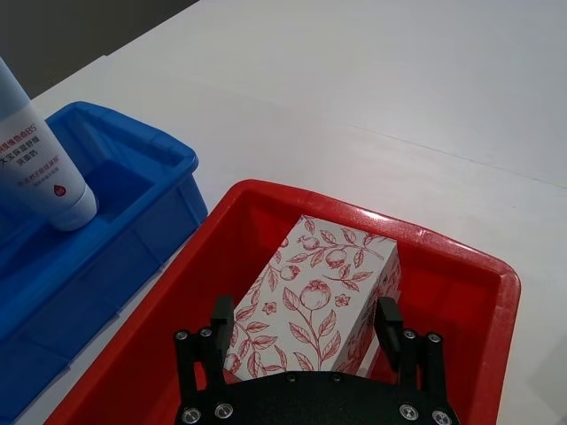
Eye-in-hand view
* **the point at x=170, y=254 to the point at x=285, y=97 dist (inches):** 10
* **farther one between the point at x=49, y=312 and the point at x=347, y=51:** point at x=347, y=51
* **the point at x=423, y=235-the point at x=170, y=254 closer to camera:** point at x=423, y=235
